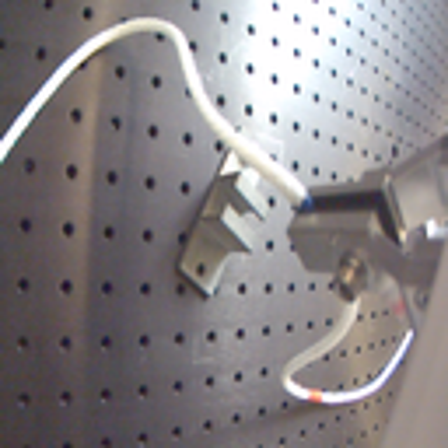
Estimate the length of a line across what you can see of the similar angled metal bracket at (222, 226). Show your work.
True span ~ 3.4 cm
Endpoints: (201, 217), (252, 240)
Span in the image = sqrt((252 - 201)**2 + (240 - 217)**2) = 56 px
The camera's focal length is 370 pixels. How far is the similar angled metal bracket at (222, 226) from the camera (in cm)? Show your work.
Depth = focal length * true span / span in the image = 370 * 3.4 / 56 = 22.5 cm
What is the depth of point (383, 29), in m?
0.382
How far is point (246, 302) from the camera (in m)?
0.266
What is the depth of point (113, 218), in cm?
21.0
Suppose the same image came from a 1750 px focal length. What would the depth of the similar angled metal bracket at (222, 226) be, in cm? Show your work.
Depth = focal length * true span / span in the image = 1750 * 3.4 / 56 = 106.2 cm
